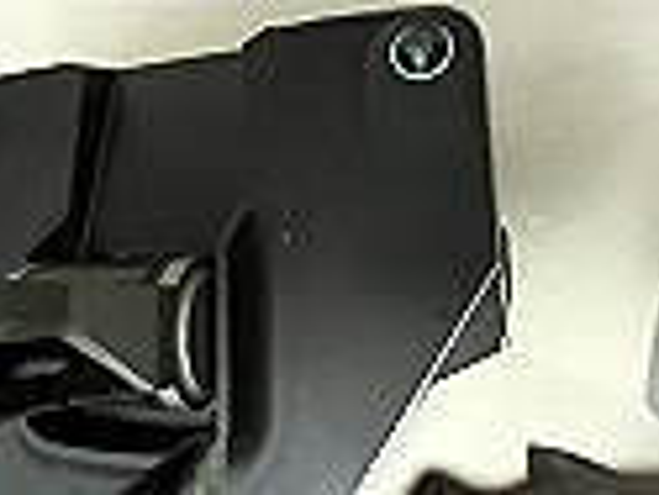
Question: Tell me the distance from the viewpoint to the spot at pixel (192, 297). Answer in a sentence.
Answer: The spot at pixel (192, 297) sits about 362 mm away.

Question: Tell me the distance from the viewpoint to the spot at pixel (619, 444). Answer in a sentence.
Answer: The spot at pixel (619, 444) sits about 600 mm away.

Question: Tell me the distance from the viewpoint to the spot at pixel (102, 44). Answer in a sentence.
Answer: The spot at pixel (102, 44) sits about 800 mm away.

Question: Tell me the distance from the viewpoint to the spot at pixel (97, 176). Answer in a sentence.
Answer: The spot at pixel (97, 176) sits about 519 mm away.

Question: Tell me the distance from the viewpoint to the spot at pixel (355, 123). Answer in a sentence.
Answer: The spot at pixel (355, 123) sits about 420 mm away.

